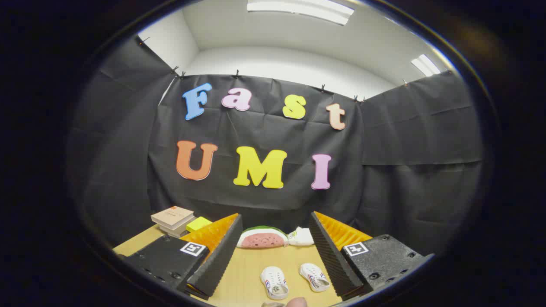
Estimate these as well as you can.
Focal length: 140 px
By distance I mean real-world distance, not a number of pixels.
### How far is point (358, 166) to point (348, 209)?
42.6 cm

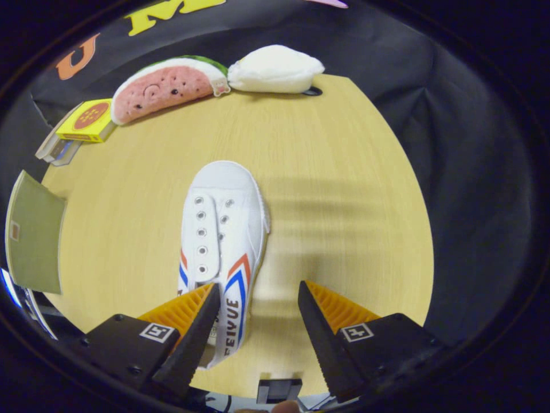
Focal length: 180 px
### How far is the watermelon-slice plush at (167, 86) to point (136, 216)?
29.6 cm

